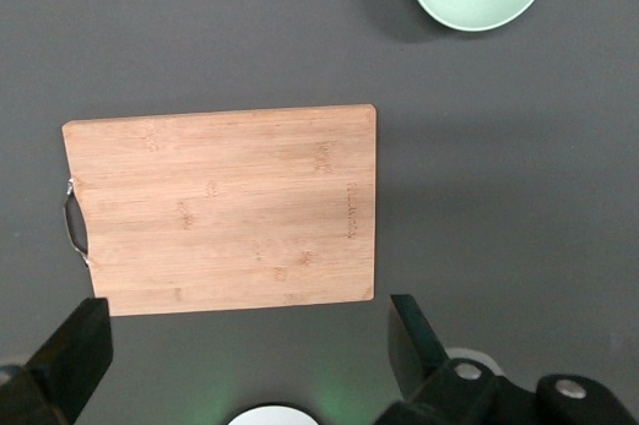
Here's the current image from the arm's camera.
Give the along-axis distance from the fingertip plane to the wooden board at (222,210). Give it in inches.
14.3 inches
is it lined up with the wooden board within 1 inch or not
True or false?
false
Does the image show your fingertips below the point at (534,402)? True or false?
false
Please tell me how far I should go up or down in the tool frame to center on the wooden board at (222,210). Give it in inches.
down 1.6 inches
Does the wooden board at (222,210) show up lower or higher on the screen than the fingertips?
higher
